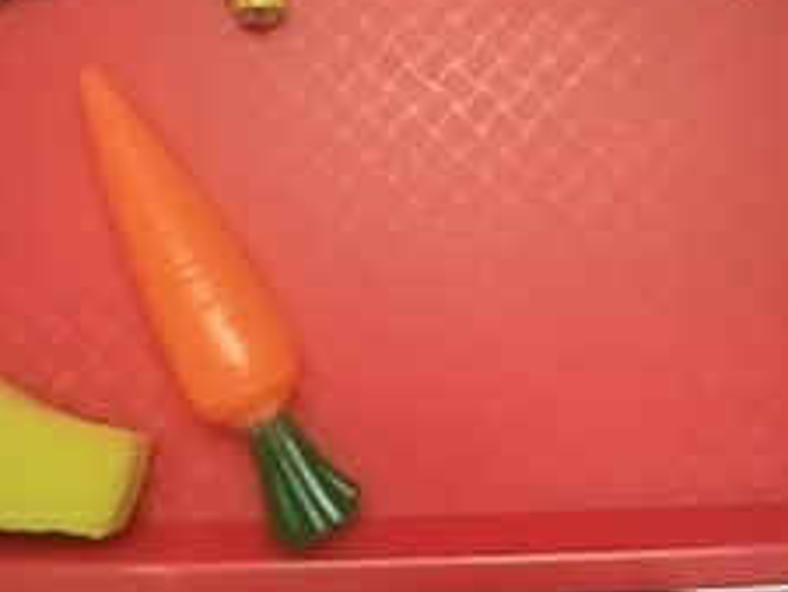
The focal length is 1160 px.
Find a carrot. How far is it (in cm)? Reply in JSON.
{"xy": [225, 338], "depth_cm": 27.1}
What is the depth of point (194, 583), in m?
0.270
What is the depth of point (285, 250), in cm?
28.5
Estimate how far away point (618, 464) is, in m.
0.283
